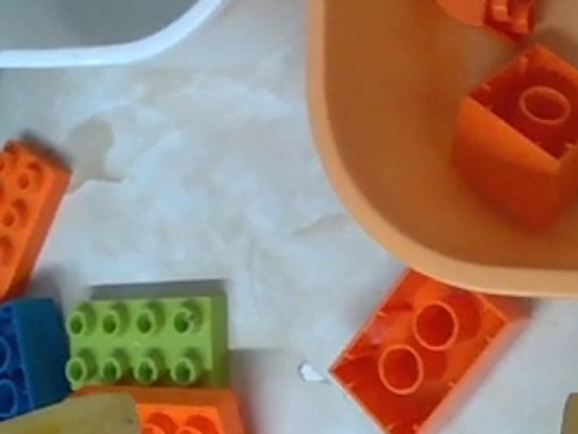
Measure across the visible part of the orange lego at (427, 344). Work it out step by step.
Actual size ≈ 3.2 cm
Edges: (380, 304), (468, 379)
Apparent size = √((468 - 380)² + (379 - 304)²) = 116 px
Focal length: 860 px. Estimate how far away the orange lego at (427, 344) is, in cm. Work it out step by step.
Depth = focal length × actual size / apparent size = 860 × 3.2 / 116 = 23.7 cm
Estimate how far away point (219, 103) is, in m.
0.304
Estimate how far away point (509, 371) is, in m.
0.242
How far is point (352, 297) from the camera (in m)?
0.269
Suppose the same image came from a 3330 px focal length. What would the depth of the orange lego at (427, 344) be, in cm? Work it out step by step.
Depth = focal length × actual size / apparent size = 3330 × 3.2 / 116 = 91.9 cm
